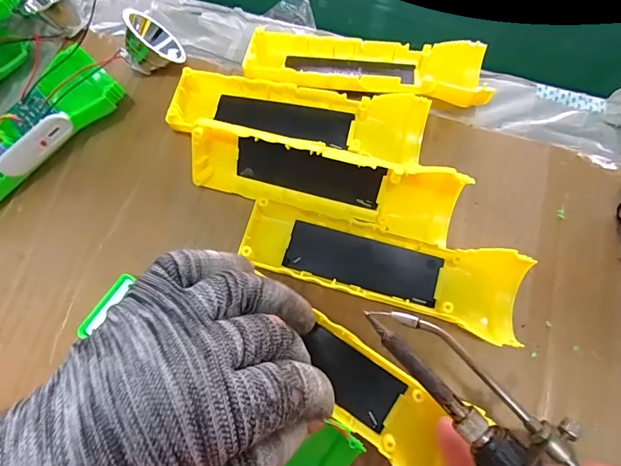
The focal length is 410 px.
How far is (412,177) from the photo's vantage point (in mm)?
249

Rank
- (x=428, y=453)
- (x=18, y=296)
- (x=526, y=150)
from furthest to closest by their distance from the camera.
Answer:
(x=526, y=150) → (x=18, y=296) → (x=428, y=453)

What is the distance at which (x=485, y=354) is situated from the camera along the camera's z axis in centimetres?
23.9

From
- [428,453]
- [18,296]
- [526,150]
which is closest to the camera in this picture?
[428,453]

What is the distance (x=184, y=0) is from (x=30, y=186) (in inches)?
7.06

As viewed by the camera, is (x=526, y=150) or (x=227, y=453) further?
(x=526, y=150)

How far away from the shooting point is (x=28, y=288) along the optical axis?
0.816 ft

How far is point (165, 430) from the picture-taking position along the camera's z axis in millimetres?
126

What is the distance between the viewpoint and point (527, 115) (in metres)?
0.292

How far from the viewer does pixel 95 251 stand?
25.3cm

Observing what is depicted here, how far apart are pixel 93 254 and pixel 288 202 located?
4.92 inches

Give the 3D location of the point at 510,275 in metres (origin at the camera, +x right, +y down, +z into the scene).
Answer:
(0.114, 0.024, 0.233)

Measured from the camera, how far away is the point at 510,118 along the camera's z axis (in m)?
0.292

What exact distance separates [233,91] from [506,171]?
7.53 inches

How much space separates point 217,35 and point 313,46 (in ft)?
0.239

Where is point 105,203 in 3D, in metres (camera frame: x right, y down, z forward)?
(-0.132, -0.019, 0.262)

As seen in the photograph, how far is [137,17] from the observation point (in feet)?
0.869

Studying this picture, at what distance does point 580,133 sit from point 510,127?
0.050 metres

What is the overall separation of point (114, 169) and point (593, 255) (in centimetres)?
31.3

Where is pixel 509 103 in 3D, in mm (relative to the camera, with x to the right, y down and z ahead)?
(144, -94, 295)

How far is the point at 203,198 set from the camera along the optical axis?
265mm

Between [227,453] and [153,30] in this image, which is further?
[153,30]
